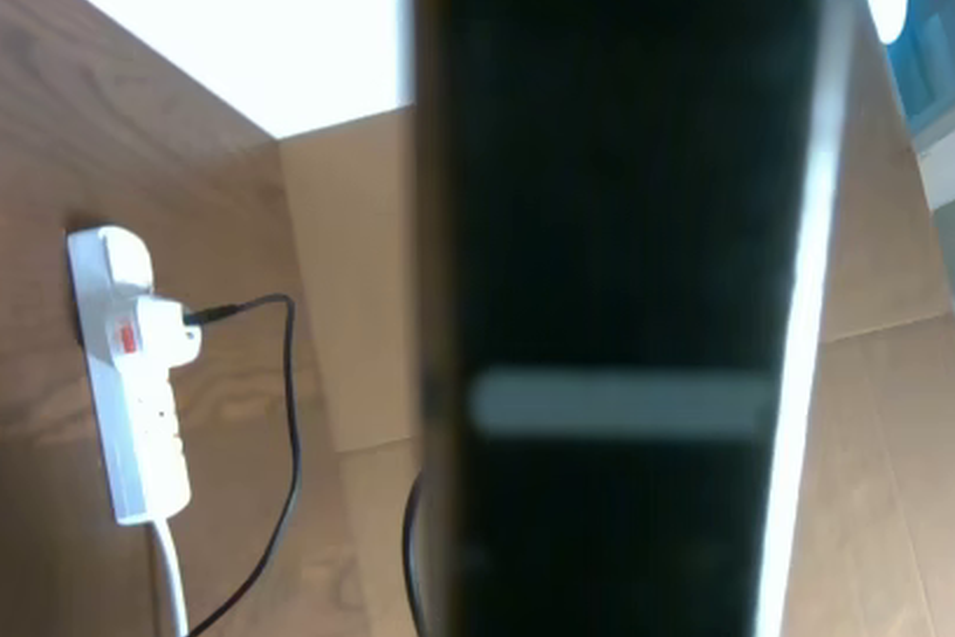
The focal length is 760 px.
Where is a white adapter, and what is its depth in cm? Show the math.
Location: (139, 338)
Edges: (122, 230), (173, 514)
Apparent size = sqrt((173 - 122)**2 + (514 - 230)**2) = 289 px
True size ~ 20.6 cm
Depth = focal length * true size / apparent size = 760 * 20.6 / 289 = 54.2 cm
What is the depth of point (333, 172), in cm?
99.4
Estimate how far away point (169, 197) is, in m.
0.686
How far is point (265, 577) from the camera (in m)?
0.709
